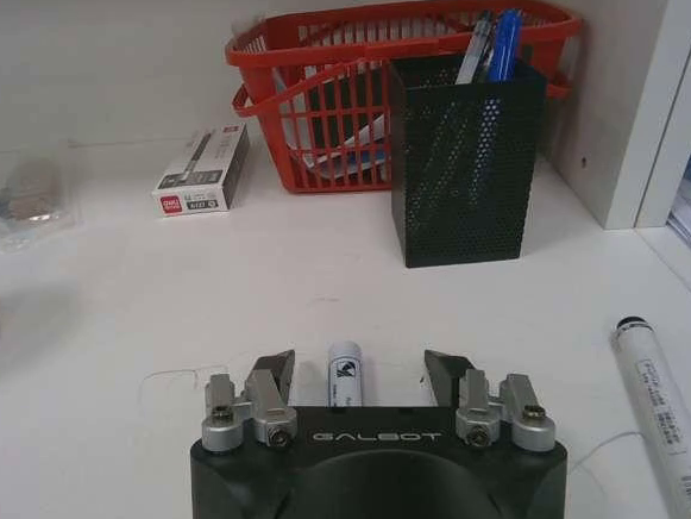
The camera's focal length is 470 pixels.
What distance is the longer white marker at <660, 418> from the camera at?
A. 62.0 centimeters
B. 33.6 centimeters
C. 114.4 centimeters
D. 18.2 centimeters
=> D
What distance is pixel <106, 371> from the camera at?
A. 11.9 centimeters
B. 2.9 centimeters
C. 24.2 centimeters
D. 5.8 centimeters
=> C
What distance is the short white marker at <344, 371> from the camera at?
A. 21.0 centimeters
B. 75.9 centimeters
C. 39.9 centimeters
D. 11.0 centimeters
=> A
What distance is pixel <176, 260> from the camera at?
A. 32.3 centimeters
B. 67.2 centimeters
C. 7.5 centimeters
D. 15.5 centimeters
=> A
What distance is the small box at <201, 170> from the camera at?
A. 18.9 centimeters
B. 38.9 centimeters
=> B
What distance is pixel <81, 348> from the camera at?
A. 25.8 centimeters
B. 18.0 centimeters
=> A
